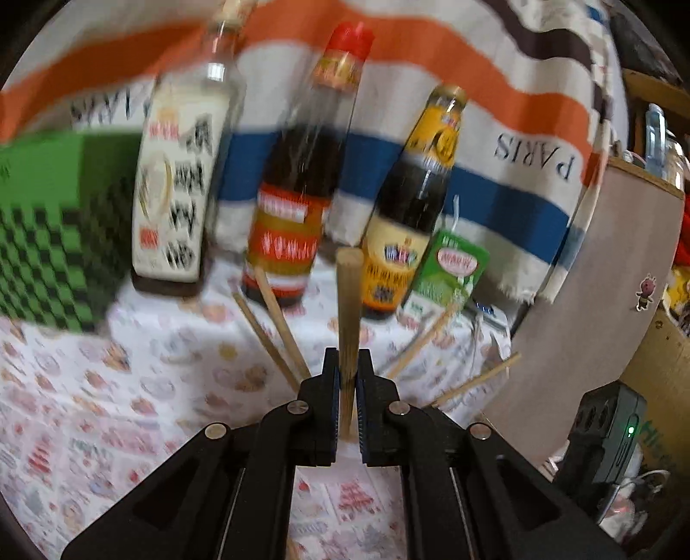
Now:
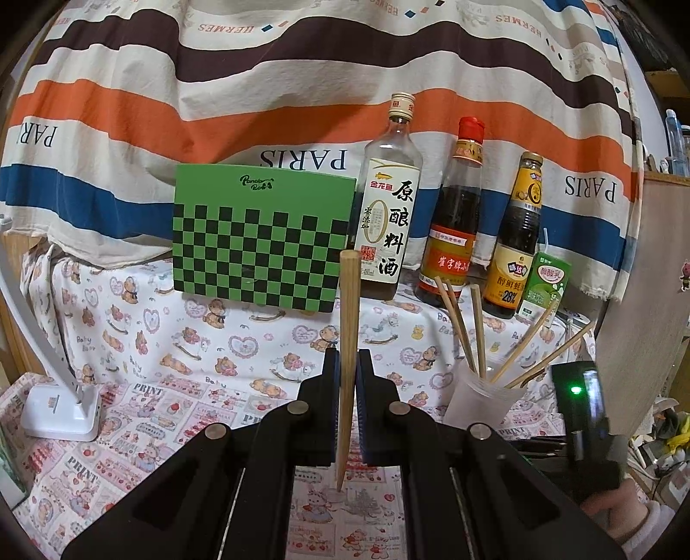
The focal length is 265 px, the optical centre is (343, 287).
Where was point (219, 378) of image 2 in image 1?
[47, 393]
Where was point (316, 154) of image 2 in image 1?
[130, 103]
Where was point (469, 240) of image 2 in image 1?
[318, 209]
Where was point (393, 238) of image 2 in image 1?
[181, 212]
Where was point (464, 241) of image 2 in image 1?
[306, 211]
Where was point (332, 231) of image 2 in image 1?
[62, 221]
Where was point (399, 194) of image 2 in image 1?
[191, 143]
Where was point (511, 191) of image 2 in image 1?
[406, 140]
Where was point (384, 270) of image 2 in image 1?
[175, 260]
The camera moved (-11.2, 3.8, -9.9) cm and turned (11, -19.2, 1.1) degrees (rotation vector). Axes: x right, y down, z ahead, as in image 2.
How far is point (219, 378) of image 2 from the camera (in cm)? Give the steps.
Same point in image 1: (47, 393)
Lens distortion: too large to triangulate
Depth ≈ 30.3 cm
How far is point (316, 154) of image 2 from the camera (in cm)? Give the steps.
Same point in image 1: (130, 103)
Lens distortion: too large to triangulate
Depth ≈ 34.1 cm
